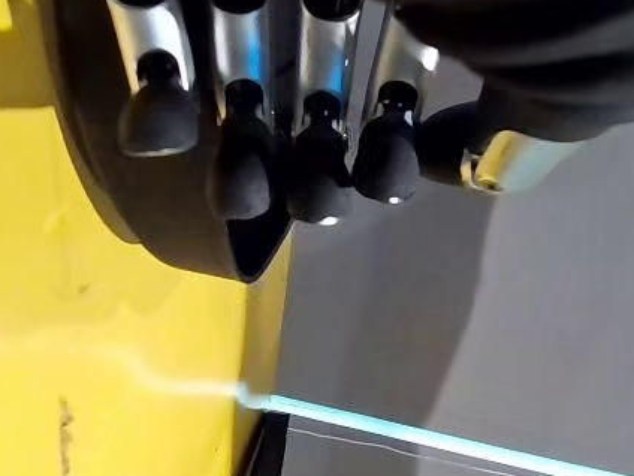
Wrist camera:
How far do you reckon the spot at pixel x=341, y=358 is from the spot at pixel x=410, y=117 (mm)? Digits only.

850

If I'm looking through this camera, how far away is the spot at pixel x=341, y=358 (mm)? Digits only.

921

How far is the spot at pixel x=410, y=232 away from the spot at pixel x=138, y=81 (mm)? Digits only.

761

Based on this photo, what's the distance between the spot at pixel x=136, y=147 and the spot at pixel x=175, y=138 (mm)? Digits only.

9

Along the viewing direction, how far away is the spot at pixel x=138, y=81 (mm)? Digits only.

103

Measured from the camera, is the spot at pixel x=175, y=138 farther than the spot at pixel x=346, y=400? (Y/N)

N

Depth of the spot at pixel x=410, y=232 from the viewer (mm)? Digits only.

836

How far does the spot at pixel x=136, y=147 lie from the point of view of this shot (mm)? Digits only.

102

